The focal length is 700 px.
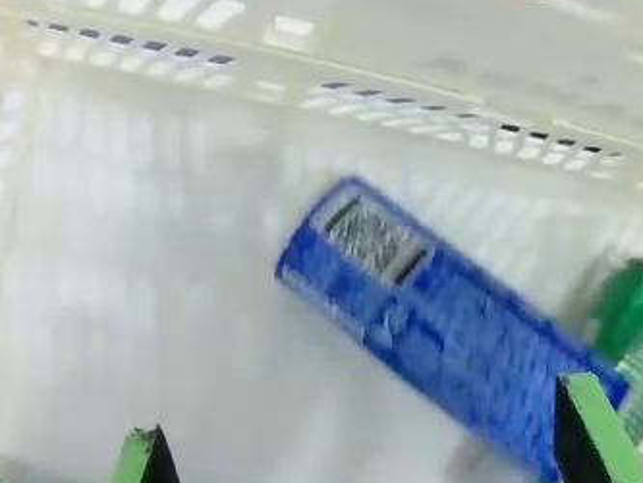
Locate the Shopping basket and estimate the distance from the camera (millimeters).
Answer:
(302, 14), 167 millimeters

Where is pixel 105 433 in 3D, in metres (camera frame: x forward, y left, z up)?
(0.284, 0.093, -0.082)

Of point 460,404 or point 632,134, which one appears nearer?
point 632,134

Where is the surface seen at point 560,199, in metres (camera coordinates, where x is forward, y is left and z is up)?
(0.308, -0.110, 0.019)

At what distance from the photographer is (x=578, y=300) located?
0.311m

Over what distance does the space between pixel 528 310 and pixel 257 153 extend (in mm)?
127

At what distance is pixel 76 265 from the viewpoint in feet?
0.925

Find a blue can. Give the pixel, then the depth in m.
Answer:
[437, 323], 0.254 m

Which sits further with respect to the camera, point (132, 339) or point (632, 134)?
point (132, 339)

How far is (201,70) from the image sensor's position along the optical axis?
25.5cm

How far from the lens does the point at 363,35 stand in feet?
0.575

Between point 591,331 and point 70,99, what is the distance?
0.247 metres

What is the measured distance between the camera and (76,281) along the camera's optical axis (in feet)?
0.925

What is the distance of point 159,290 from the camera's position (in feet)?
0.940

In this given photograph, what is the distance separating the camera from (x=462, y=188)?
302mm

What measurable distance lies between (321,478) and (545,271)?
0.137 m

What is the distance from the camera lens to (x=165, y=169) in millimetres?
286

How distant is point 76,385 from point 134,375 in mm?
26

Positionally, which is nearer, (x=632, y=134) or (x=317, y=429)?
(x=632, y=134)
